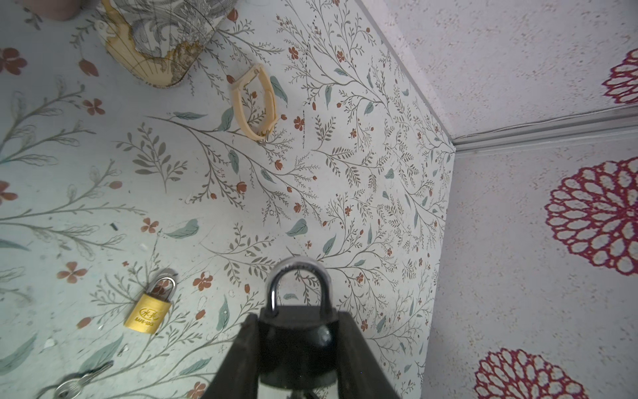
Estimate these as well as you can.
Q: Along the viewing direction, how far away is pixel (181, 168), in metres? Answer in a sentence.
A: The estimated depth of pixel (181, 168) from the camera is 0.205 m.
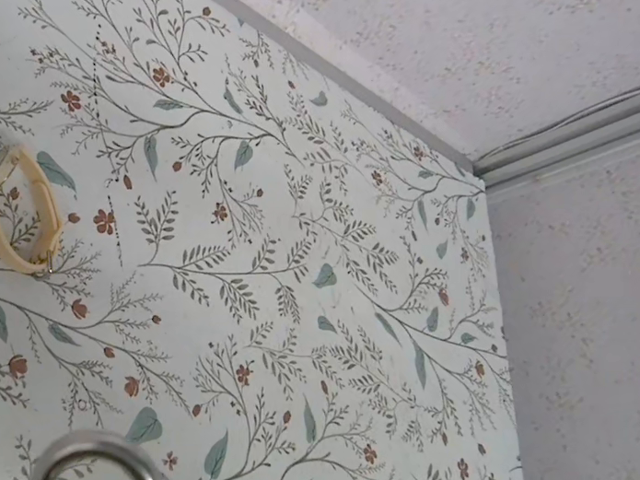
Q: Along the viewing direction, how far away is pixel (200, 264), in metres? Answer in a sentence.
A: The estimated depth of pixel (200, 264) from the camera is 0.441 m.
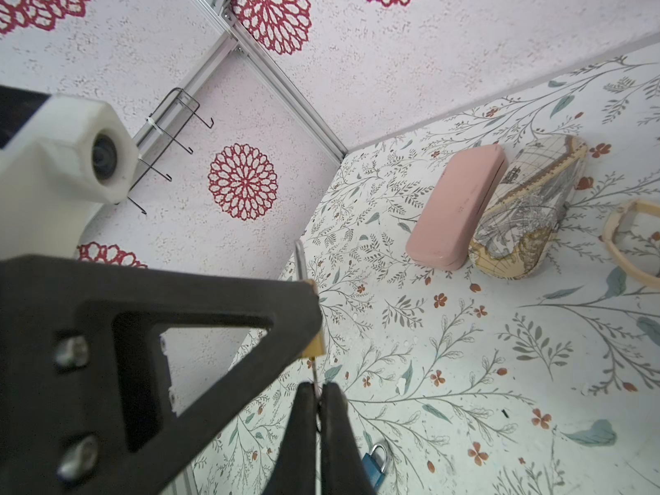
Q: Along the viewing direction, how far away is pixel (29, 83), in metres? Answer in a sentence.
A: The estimated depth of pixel (29, 83) from the camera is 0.437 m.
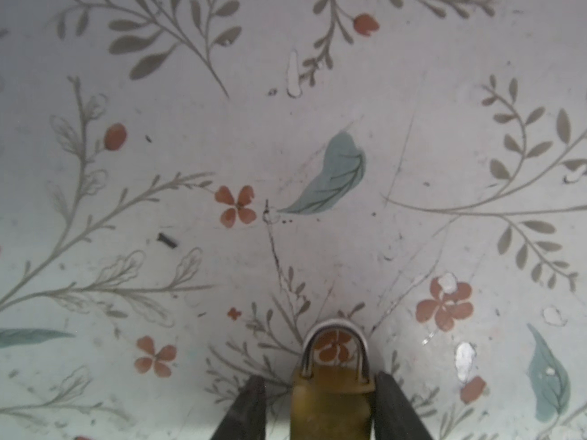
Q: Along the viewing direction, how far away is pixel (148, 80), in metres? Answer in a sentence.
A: The estimated depth of pixel (148, 80) from the camera is 0.088 m.
